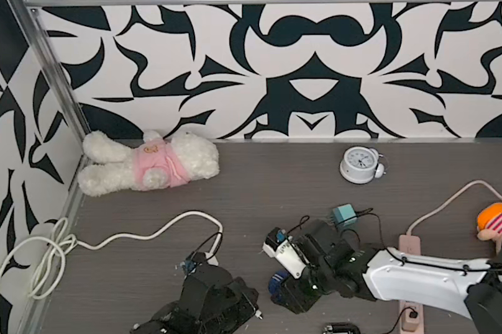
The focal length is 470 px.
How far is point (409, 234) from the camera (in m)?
1.032
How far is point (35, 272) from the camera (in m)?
1.021
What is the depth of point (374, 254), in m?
0.681
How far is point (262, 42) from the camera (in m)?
1.049
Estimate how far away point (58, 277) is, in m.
0.968
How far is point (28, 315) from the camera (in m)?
0.977
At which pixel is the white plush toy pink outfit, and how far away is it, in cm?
(110, 167), 103.3 cm
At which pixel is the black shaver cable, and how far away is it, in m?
(413, 313), 0.843 m
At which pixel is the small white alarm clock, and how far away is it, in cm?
(358, 164), 112.6 cm
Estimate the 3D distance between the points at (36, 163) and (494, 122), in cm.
110.8
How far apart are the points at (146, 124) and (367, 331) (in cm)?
75.7
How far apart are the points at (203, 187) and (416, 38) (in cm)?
59.4
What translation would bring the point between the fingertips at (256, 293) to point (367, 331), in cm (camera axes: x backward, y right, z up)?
-2.4, 20.7, -7.7
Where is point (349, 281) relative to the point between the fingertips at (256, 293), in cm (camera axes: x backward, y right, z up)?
17.7, 14.9, 5.7
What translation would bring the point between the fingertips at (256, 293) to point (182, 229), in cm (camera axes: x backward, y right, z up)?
-16.7, -17.6, 10.5
